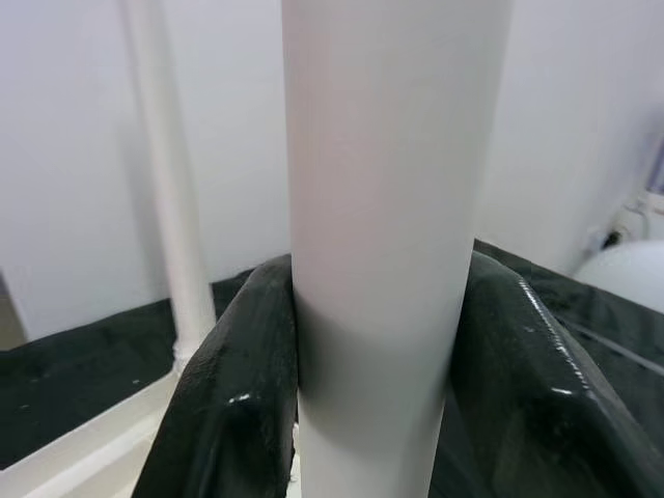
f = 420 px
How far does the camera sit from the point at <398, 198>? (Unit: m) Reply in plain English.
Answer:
About 0.062 m.
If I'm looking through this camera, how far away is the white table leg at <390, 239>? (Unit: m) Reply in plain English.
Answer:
Around 0.064 m.
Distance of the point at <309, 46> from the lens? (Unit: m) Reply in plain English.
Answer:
Estimated at 0.061 m.
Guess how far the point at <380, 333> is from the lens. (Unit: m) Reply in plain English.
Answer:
That's 0.069 m.
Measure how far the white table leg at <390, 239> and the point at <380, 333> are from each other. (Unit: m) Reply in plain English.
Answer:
Straight line: 0.016 m.
